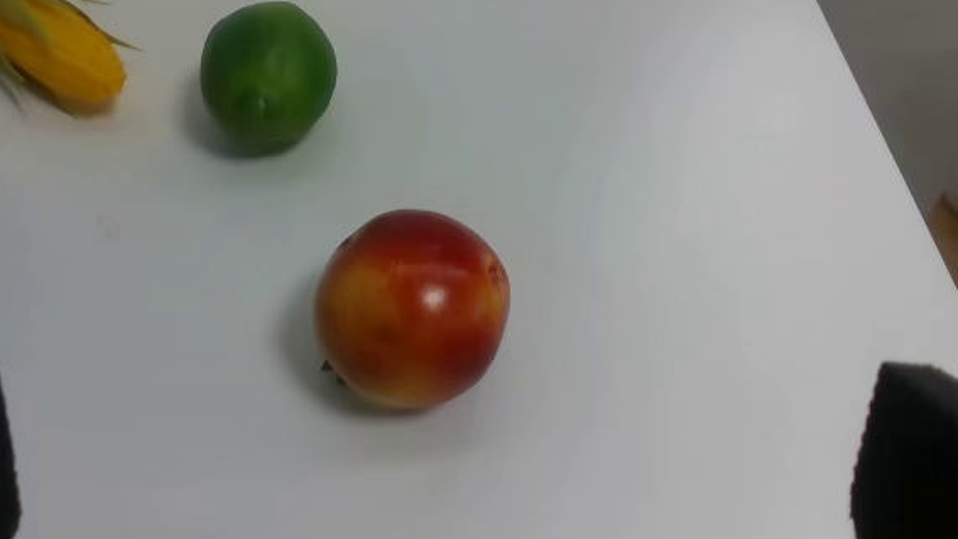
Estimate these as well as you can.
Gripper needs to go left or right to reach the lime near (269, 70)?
left
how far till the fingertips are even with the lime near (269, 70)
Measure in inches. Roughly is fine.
14
